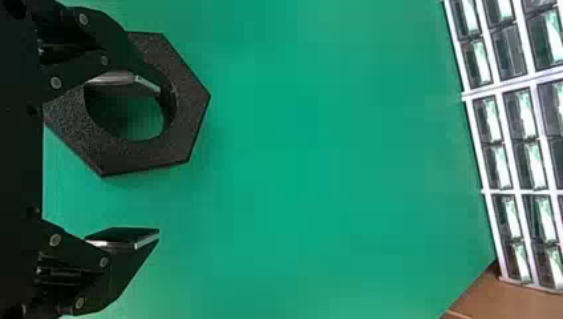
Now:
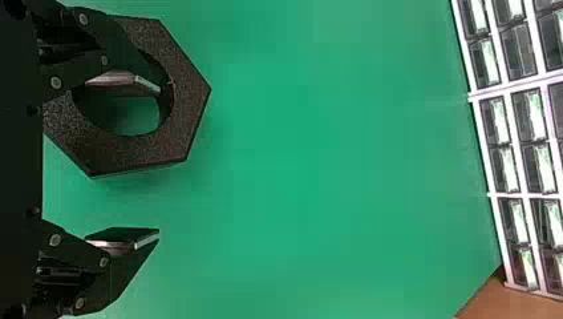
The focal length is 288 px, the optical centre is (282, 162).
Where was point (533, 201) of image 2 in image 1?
[525, 197]
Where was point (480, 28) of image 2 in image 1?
[472, 30]
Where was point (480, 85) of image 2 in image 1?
[472, 85]
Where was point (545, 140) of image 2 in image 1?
[535, 137]
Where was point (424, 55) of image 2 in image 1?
[417, 56]
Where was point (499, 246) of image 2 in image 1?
[494, 241]
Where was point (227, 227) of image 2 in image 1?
[229, 225]
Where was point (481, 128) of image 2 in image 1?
[474, 127]
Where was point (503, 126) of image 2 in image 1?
[496, 125]
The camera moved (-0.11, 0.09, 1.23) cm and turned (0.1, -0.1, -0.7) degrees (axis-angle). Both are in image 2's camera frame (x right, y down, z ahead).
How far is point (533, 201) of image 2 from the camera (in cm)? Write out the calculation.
Same point in image 1: (525, 197)
Lens distortion: small
Without the rotation = (525, 197) rotated by (-0.1, 0.1, 0.7) degrees = (525, 201)
Shift in x = 525 - 533 = -8 px, too small to triangulate
Estimated depth ≈ 42.4 cm
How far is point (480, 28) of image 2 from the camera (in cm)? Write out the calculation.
Same point in image 1: (472, 30)
Lens distortion: small
Without the rotation = (472, 30) rotated by (-0.1, 0.1, 0.7) degrees = (474, 33)
Shift in x = 474 - 480 = -6 px, too small to triangulate
Estimated depth ≈ 42.8 cm
